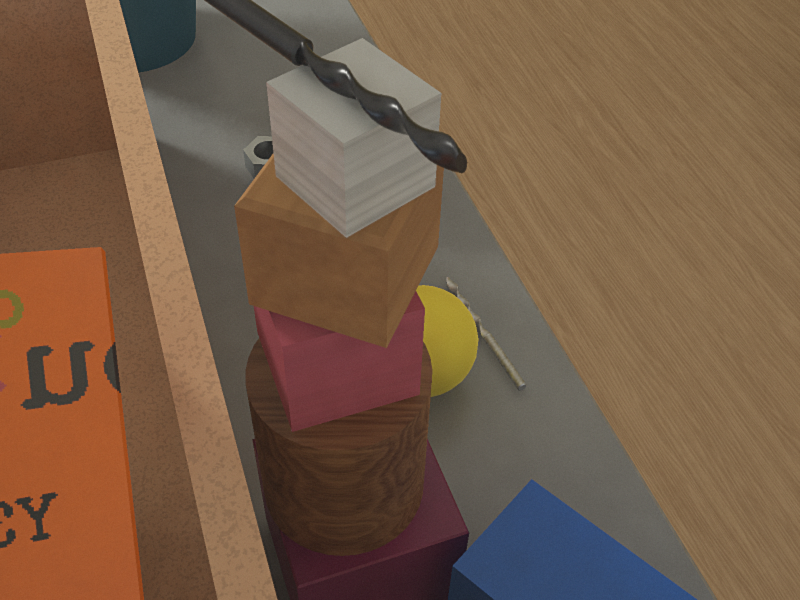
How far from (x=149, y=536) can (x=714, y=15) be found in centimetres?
180.5

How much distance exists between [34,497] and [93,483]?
0.01 meters

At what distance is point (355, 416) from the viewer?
216mm

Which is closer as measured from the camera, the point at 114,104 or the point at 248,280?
the point at 248,280

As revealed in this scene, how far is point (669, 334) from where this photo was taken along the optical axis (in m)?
1.30

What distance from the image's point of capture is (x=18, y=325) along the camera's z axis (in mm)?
165

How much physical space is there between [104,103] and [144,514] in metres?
0.19

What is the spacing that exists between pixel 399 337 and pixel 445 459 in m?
0.13

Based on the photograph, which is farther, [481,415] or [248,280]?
[481,415]

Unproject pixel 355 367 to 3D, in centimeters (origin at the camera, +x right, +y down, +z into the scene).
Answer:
(-1.0, 1.5, 20.3)

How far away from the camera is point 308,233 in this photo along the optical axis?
0.17 meters

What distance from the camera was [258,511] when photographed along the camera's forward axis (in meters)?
0.31

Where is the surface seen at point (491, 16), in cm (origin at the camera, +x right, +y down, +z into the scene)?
(17.7, -55.0, 182.1)

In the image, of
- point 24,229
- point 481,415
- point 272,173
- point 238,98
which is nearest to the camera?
point 272,173

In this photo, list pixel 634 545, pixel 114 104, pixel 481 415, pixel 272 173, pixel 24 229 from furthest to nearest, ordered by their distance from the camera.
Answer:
1. pixel 24 229
2. pixel 481 415
3. pixel 634 545
4. pixel 114 104
5. pixel 272 173

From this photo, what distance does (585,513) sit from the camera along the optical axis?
0.31 m

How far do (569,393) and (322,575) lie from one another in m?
0.14

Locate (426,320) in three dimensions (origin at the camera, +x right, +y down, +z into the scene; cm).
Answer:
(0.9, 0.7, 31.5)

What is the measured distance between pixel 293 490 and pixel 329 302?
2.56 inches

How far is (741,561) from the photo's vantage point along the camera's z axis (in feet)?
3.54

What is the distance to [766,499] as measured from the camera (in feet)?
3.72

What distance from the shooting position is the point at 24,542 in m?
0.16
